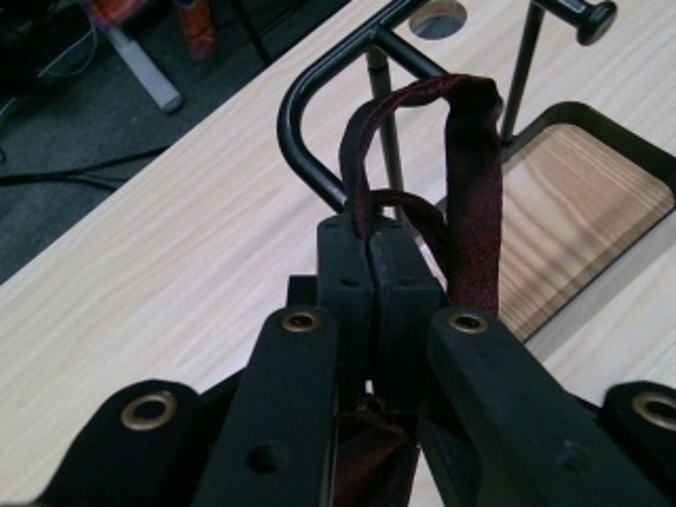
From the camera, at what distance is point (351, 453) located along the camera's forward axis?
0.091m

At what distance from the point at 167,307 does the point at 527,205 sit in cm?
26.8

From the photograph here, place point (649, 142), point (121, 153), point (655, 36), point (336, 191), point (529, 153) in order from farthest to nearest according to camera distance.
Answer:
point (121, 153) > point (655, 36) > point (529, 153) > point (649, 142) > point (336, 191)

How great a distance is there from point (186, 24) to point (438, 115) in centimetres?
110.1

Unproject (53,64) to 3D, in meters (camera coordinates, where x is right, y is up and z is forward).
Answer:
(-0.953, 0.634, 1.505)

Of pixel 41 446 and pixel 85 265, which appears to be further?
pixel 85 265

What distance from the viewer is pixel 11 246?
4.070 feet

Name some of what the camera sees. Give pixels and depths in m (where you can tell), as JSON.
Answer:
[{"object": "dark red strap", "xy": [470, 191]}, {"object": "rack", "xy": [290, 117], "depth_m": 0.144}]

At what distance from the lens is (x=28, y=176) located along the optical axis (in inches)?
52.37

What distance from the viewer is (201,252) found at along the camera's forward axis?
36.0 centimetres

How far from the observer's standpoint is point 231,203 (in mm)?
373

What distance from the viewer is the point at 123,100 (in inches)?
53.93

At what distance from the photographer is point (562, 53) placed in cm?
35.7

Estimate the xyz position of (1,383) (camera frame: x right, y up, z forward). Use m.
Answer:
(-0.267, -0.103, 0.354)

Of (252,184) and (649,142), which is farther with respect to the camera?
(252,184)

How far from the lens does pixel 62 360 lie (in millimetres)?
350

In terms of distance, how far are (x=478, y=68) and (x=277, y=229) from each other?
20.5 cm

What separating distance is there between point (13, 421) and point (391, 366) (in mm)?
374
